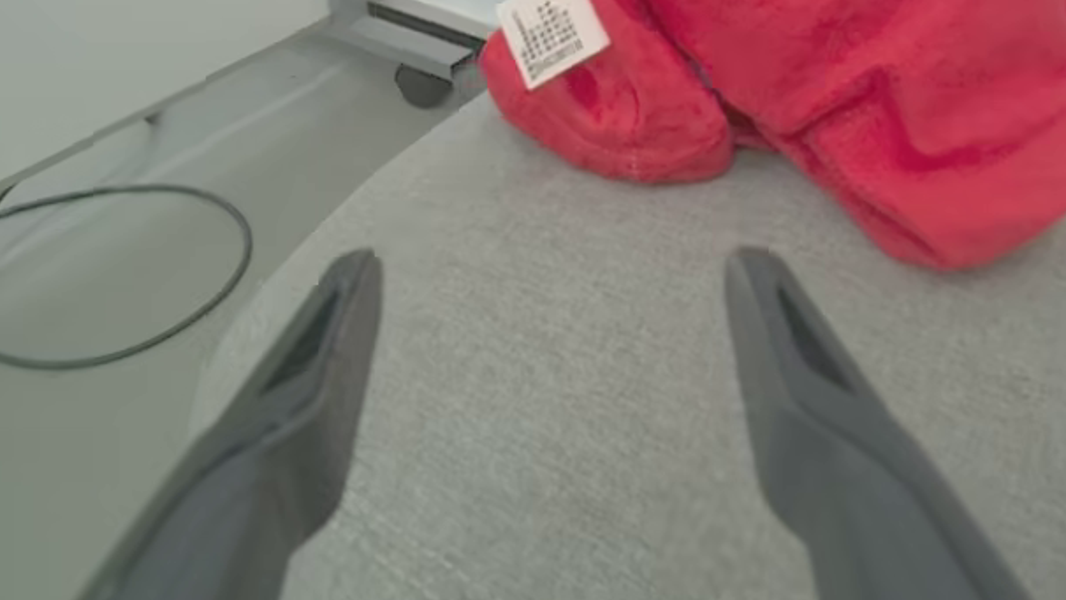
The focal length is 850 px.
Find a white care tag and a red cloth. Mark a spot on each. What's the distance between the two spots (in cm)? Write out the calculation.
White care tag: at (547, 18), depth ≈ 25.8 cm
Red cloth: at (845, 18), depth ≈ 24.7 cm
Offset in the image plane ≈ 8.6 cm
Depth offset = 25.8 - 24.7 = 1.1 cm
Total distance = sqrt(offset in the image plane^2 + depth offset^2) = sqrt(8.6^2 + 1.1^2) = 8.7 cm
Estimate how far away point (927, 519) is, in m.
0.071
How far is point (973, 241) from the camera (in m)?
0.233
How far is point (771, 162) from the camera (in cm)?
29.5
